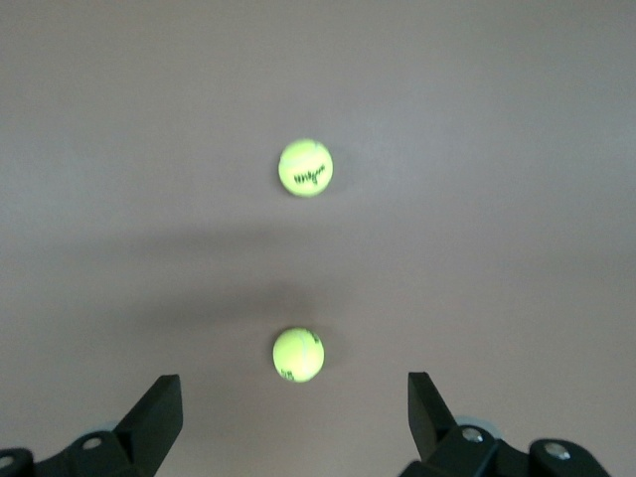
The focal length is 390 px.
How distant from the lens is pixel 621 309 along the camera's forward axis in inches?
21.92

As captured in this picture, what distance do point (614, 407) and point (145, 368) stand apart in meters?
0.70

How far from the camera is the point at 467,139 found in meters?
0.52

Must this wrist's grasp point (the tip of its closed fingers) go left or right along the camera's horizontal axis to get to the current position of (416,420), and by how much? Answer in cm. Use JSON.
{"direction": "right", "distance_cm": 4.5}

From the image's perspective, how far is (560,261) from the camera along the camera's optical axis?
54.4 cm

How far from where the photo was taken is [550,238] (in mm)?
538

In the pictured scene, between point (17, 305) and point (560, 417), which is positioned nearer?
point (17, 305)

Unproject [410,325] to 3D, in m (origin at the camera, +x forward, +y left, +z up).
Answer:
(0.548, -0.129, -0.122)

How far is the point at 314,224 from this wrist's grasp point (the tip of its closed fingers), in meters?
0.37

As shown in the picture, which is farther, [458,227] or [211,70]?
[458,227]

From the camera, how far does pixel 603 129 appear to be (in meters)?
0.52

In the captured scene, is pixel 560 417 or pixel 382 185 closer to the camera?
pixel 382 185

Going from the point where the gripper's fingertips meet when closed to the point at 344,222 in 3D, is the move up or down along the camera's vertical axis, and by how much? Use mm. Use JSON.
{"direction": "up", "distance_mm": 84}

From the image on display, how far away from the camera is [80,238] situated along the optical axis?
1.686 ft

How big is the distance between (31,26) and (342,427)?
2.221 ft

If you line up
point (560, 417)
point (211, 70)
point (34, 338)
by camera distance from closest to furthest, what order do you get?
point (211, 70) < point (34, 338) < point (560, 417)

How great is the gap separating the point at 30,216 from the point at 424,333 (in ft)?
1.85

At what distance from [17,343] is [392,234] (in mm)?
541

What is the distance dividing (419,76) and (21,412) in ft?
2.37

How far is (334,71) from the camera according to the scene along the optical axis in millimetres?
498

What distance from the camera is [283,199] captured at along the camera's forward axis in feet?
1.70

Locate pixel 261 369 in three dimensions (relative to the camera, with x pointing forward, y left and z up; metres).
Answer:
(0.548, 0.084, -0.184)

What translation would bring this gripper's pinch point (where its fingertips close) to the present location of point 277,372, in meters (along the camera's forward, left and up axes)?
(0.386, 0.050, -0.129)

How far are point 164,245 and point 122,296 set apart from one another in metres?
0.09

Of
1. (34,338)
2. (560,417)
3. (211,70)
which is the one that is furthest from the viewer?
(560,417)

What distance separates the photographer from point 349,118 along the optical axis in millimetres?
507

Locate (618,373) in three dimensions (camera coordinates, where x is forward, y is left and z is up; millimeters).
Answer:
(570, -446, -199)
